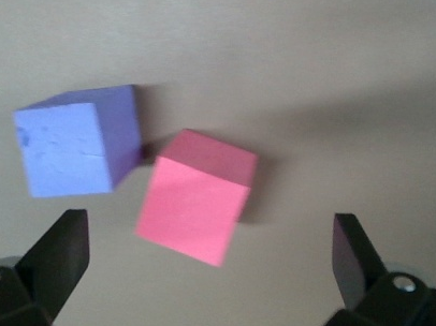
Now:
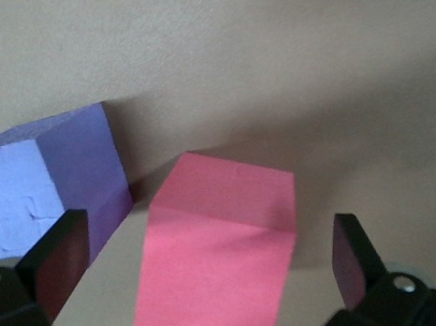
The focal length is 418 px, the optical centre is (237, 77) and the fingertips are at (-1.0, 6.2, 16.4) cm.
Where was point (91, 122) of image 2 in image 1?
[125, 97]
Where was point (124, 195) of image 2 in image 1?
[138, 151]
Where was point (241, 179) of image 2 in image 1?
[220, 151]
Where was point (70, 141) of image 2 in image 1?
[112, 108]
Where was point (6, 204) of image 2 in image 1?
[67, 141]
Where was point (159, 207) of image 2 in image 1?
[163, 158]
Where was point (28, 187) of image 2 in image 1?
[82, 133]
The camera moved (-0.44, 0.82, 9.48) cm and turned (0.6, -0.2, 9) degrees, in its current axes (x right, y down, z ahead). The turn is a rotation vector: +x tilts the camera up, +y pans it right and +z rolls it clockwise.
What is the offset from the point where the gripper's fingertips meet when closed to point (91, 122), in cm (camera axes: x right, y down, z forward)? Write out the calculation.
Match in image 1: (125, 97)
Lens distortion: small
Without the rotation = (125, 97) rotated by (-0.6, 0.2, -9) degrees = (131, 119)
Parallax in x = 131 - 91 = 40 px
Pixels from centre = 131 - 237 = -106 px
Depth = (focal length · move right - pixels from centre · move ahead) / parallax = (418 · (-0.44) - (-106) · 9.48) / 40 = (-183.92 - (-1004.88)) / 40 = 820.96 / 40 = 20.5 cm
Right of the camera = (x - centre x) · depth / focal length = (91 - 237) · 20.5 / 418 = -7.2 cm
Down from the camera = (y - centre y) · depth / focal length = (122 - 77) · 20.5 / 418 = 2.2 cm
Offset = (right, down, depth) - fingertips = (-7.2, 2.2, 20.5) - (-1.0, 6.2, 16.4) = (-6.2, -4.0, 4.1) cm
Between the fingers? no
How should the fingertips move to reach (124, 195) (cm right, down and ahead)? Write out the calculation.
Match in image 1: (138, 151)
Lens distortion: small
Without the rotation = (138, 151) rotated by (-0.6, 0.2, -9) degrees = (152, 170)
Parallax in x = 152 - 124 = 28 px
Pixels from centre = 152 - 237 = -85 px
Depth = (focal length · move right - pixels from centre · move ahead) / parallax = (418 · (-0.44) - (-85) · 9.48) / 28 = (-183.92 - (-805.8)) / 28 = 621.88 / 28 = 22.2 cm
Right of the camera = (x - centre x) · depth / focal length = (124 - 237) · 22.2 / 418 = -6.0 cm
Down from the camera = (y - centre y) · depth / focal length = (195 - 77) · 22.2 / 418 = 6.3 cm
Offset = (right, down, depth) - fingertips = (-6.0, 6.3, 22.2) - (-1.0, 6.2, 16.4) = (-5.0, 0.1, 5.8) cm
Between the fingers? no
